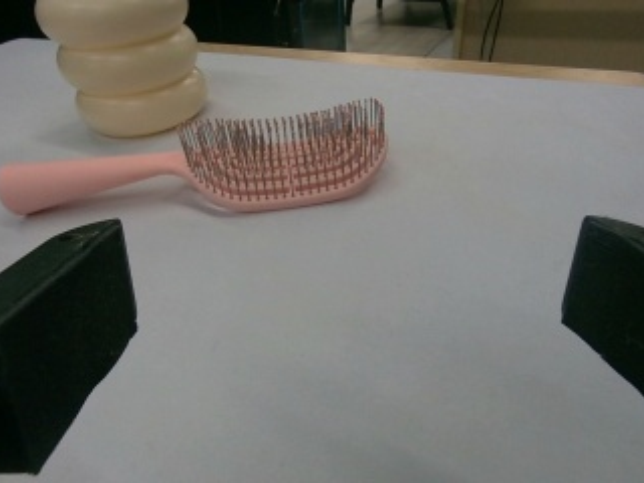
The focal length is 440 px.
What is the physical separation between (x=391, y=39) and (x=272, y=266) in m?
3.228

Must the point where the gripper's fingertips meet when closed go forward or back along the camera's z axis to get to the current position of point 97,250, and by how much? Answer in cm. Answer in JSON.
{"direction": "back", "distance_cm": 3.5}

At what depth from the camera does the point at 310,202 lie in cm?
24.3

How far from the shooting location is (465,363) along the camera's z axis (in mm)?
157

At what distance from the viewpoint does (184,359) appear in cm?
16.9

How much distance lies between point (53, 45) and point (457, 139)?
57.6 centimetres

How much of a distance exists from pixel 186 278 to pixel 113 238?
0.415 ft

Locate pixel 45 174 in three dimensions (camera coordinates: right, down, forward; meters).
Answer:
(-0.157, -0.038, 0.245)

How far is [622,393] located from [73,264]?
163 mm

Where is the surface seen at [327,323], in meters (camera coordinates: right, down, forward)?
(0.002, 0.033, 0.178)

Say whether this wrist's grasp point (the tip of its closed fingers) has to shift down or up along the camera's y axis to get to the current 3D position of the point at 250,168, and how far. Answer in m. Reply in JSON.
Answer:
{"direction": "up", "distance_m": 0.048}

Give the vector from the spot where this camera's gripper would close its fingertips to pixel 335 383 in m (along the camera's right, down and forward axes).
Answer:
(-0.003, 0.044, 0.043)

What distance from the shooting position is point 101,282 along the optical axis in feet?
0.257

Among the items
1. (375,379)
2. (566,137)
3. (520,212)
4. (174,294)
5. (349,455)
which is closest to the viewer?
(349,455)

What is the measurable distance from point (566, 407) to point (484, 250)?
0.080 meters

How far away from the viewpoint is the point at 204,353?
171mm

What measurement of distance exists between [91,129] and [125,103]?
0.197 ft

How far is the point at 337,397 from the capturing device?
151 mm

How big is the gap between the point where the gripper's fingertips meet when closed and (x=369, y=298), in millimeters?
77

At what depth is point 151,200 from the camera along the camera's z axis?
0.858ft

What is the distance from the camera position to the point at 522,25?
1318mm

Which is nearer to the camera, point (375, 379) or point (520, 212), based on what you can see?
point (375, 379)

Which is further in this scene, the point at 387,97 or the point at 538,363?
the point at 387,97

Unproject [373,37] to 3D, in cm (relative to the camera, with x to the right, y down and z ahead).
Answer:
(36.7, -146.3, 312.5)

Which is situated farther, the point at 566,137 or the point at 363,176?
the point at 566,137

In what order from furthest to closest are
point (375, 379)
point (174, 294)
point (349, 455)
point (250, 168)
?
point (250, 168)
point (174, 294)
point (375, 379)
point (349, 455)

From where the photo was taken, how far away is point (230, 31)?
1.508 meters
